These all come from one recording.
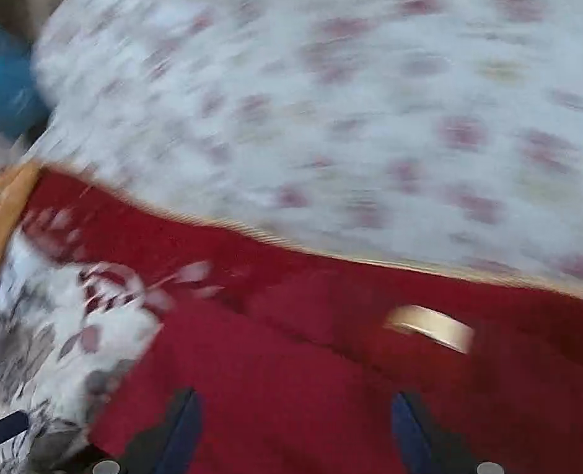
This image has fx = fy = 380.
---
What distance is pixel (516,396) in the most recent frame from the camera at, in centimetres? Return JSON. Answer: {"value_cm": 18.5}
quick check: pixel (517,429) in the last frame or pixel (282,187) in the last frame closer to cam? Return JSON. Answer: {"value": "pixel (517,429) in the last frame"}
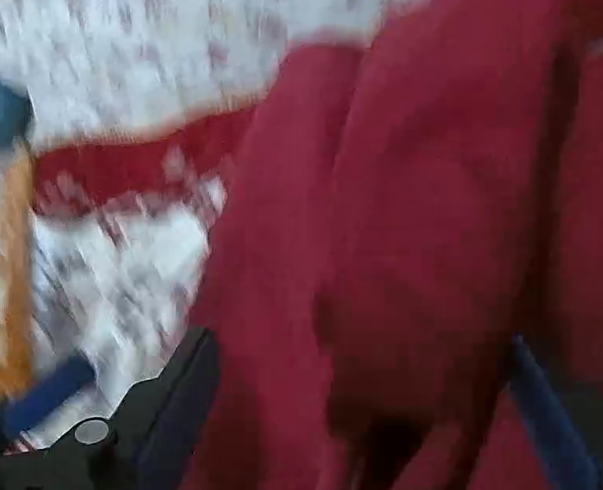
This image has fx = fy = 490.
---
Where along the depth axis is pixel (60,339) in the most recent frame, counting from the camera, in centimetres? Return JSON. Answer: {"value_cm": 57.4}
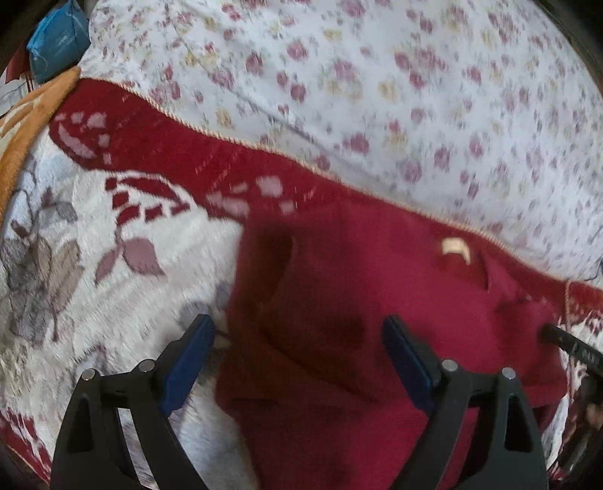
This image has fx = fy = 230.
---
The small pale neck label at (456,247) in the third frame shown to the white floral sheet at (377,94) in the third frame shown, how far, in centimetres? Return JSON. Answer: {"value_cm": 20.2}
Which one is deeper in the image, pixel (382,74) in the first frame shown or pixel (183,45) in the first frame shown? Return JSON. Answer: {"value": "pixel (183,45) in the first frame shown"}
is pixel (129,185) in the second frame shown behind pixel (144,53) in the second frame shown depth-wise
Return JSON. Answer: {"value": true}
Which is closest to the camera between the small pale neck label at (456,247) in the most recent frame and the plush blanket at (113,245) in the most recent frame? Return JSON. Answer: {"value": "plush blanket"}
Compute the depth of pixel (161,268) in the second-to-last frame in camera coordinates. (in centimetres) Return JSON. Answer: {"value_cm": 40.7}
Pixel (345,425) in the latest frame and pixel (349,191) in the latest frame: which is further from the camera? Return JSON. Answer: {"value": "pixel (349,191) in the latest frame"}
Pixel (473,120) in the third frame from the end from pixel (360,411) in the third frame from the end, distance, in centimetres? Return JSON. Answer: {"value_cm": 21.5}
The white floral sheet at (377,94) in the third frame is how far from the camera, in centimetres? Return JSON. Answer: {"value_cm": 21.4}
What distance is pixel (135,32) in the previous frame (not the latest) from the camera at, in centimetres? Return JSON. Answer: {"value_cm": 47.4}
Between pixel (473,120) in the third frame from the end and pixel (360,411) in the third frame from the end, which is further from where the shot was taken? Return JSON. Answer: {"value": "pixel (473,120) in the third frame from the end"}
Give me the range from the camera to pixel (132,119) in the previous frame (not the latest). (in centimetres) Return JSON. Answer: {"value_cm": 60.6}
